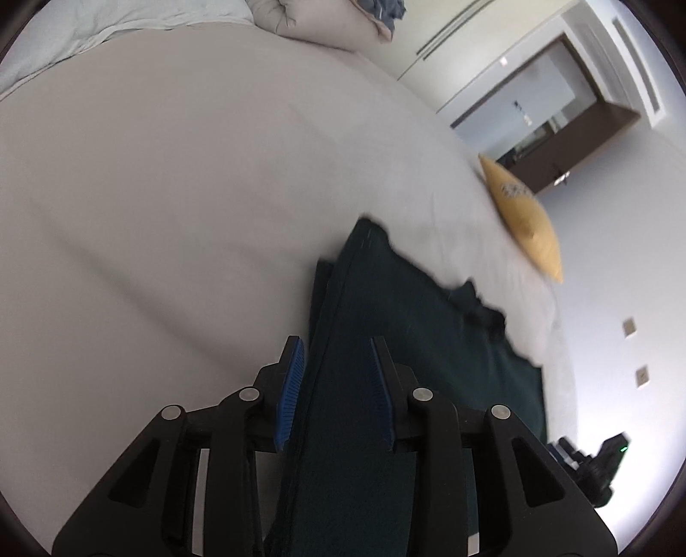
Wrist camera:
What's the depth of the bed near (172,172) in this frame?
[1] 0.08 m
[2] 0.16 m
Answer: 2
What's the distance to the yellow cushion near (521,219) from the camera position?
[1] 0.35 m
[2] 0.61 m
Answer: 2
Find the distance between point (199,98) and the camera.
[1] 0.20 m
[2] 0.31 m
Answer: 1
Now find how far point (455,117) is from the yellow cushion near (521,219).
[1] 1.54 m
[2] 2.22 m
Answer: 2
Who is nearer to the camera, point (455,117) or point (321,213)?
[1] point (321,213)
[2] point (455,117)
Answer: 1
From the bed near (172,172), how far is point (191,363)?
[1] 0.14 m
[2] 0.06 m
[3] 0.09 m
Answer: 1
